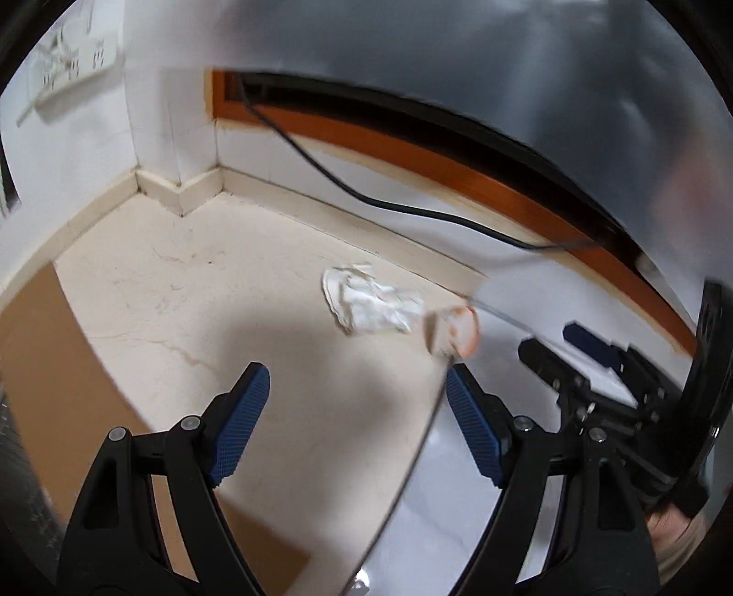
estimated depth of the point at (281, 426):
19.6 centimetres
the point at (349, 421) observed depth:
20.9 centimetres
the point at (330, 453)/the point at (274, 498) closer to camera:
the point at (274, 498)
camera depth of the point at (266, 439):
18.6 centimetres
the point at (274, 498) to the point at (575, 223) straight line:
34.8 centimetres
